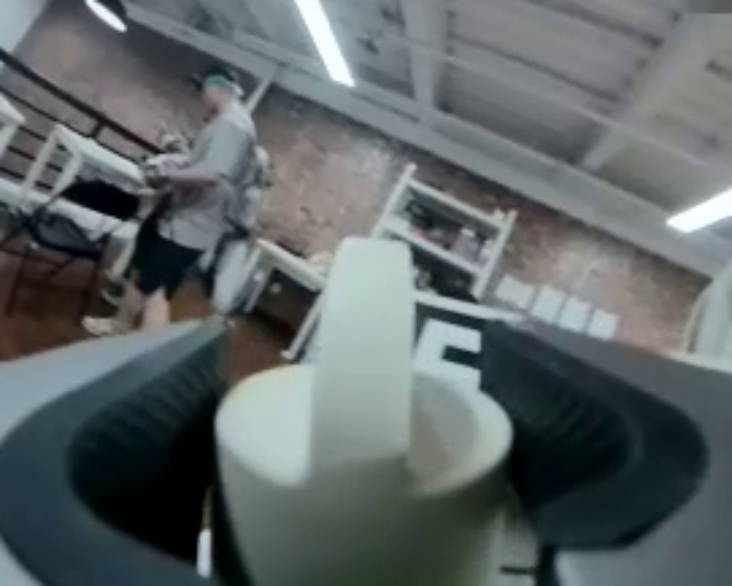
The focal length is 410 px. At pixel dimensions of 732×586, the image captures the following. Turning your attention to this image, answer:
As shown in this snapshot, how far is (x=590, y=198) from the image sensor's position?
3.609 m

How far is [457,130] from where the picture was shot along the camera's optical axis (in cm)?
351.3

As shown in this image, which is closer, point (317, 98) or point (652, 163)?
point (652, 163)

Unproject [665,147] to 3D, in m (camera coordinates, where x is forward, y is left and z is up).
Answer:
(2.268, -2.007, 0.803)

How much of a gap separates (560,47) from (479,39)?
1.987 feet

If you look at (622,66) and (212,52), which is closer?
(622,66)

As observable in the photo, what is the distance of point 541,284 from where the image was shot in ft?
12.303

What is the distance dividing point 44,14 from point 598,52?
6.858 meters

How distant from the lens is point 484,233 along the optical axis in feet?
11.271

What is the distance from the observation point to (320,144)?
3.910 metres

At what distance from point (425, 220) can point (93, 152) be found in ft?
8.468

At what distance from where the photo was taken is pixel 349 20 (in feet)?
9.740

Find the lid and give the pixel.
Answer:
(366, 465)

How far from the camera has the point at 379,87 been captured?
139.03 inches

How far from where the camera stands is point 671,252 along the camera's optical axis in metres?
3.503

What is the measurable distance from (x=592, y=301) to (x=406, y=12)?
3.064 metres

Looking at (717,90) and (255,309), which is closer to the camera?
(717,90)

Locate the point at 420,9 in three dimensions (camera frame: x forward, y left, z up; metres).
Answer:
(1.988, -0.346, 1.631)
